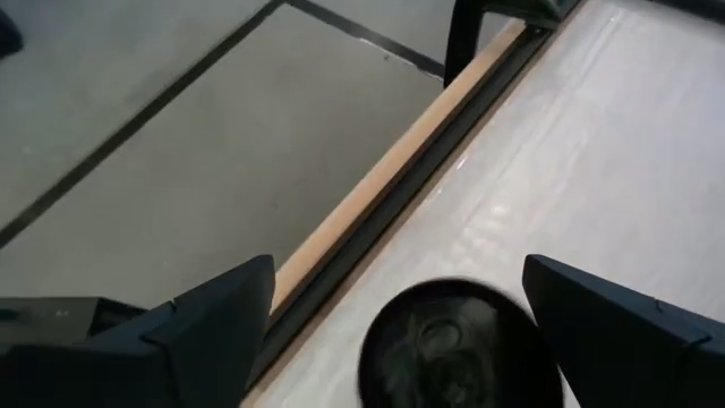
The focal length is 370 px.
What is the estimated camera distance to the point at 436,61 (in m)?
1.341

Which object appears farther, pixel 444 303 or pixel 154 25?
pixel 154 25

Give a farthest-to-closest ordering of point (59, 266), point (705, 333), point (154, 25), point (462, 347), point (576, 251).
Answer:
1. point (154, 25)
2. point (59, 266)
3. point (576, 251)
4. point (462, 347)
5. point (705, 333)

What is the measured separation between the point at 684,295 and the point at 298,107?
1226mm

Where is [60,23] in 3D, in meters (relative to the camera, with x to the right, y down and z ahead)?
(-1.366, -0.824, 1.622)

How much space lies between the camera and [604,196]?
27.7 centimetres

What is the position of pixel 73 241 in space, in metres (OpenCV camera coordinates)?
(-0.925, 0.109, 1.144)

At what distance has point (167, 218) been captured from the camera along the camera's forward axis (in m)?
1.150

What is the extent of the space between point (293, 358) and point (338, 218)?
102mm

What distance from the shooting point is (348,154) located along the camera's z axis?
1.199 meters

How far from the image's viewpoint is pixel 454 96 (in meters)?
0.309

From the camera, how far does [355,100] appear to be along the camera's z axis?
1.291m

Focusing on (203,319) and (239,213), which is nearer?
(203,319)

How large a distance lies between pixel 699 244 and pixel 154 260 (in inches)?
47.73

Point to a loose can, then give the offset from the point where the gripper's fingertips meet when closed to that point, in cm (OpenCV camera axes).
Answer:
[460,339], offset (1.4, 1.5, -1.5)

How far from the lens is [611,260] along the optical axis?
0.843ft

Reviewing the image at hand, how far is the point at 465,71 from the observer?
323mm

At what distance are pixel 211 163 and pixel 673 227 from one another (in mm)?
1232
